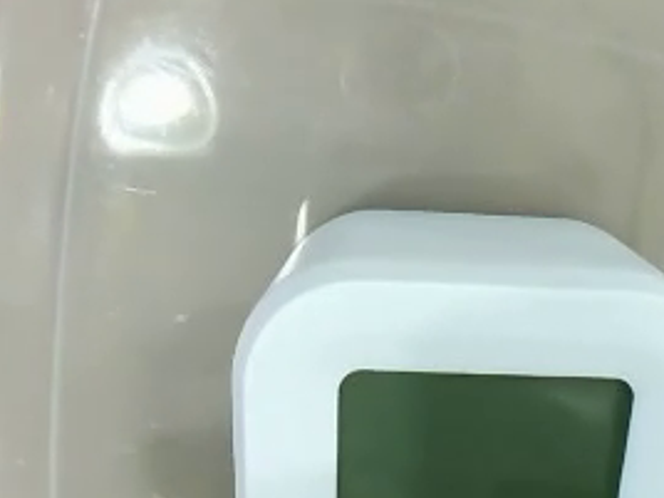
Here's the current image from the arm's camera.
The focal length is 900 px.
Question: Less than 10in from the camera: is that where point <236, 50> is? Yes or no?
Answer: Yes

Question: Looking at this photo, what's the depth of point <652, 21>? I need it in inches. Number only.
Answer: 5.9

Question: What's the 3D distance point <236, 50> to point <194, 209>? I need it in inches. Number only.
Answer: 1.2

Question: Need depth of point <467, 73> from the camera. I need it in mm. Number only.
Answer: 155

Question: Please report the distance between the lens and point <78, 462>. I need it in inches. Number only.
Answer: 7.1

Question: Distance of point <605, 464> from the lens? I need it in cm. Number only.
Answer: 10.9

